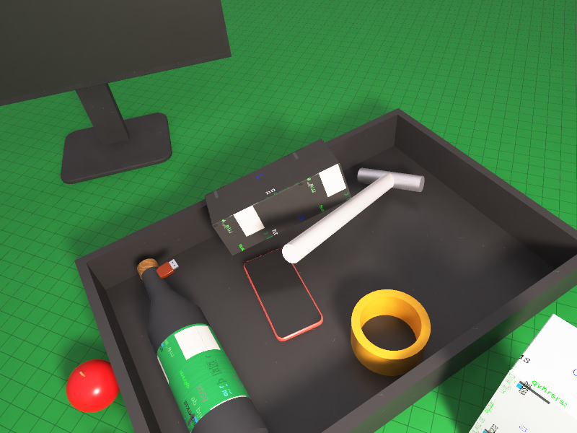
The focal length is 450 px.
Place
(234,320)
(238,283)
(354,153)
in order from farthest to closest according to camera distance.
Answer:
(354,153), (238,283), (234,320)

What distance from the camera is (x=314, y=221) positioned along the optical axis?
0.76m

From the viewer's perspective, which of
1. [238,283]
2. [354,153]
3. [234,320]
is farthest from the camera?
[354,153]

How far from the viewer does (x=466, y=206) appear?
751 millimetres

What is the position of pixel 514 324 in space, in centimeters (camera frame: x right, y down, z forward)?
(28.9, 13.8, 57.8)

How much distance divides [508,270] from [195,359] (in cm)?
45.9

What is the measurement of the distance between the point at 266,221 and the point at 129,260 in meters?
0.22

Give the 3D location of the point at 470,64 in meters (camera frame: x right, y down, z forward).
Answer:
(0.419, -0.349, 1.040)

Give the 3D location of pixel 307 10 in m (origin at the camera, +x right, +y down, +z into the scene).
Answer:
(0.055, -0.594, 1.304)

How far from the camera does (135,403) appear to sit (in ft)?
1.65

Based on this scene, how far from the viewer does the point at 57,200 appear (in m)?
0.85

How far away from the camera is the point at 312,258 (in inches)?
27.79

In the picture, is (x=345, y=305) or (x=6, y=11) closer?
(x=345, y=305)

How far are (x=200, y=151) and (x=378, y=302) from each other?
0.49 m

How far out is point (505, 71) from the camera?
101.1 centimetres

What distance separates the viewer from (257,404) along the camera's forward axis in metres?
0.56

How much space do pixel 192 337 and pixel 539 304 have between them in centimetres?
44.3

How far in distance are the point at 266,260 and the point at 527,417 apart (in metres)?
0.41

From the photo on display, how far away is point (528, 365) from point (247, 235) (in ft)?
1.29

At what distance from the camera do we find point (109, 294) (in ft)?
2.28

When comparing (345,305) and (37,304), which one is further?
(37,304)

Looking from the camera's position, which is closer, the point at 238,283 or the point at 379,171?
the point at 238,283

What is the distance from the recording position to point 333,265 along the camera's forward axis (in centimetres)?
69.3
